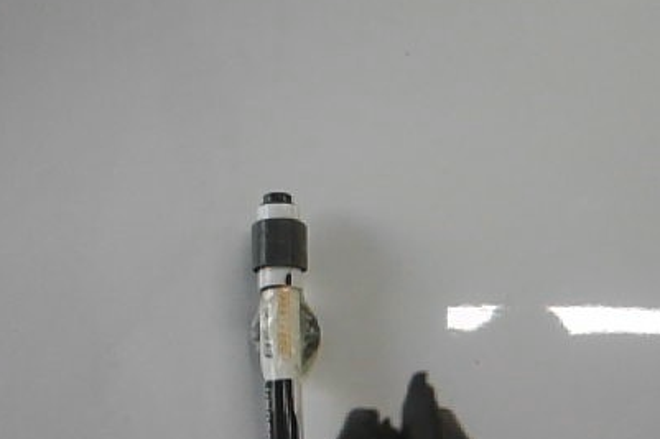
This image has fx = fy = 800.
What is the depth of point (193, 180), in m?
0.387
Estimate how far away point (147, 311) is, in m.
0.372
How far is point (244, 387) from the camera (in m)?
0.362
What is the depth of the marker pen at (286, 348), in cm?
36.7
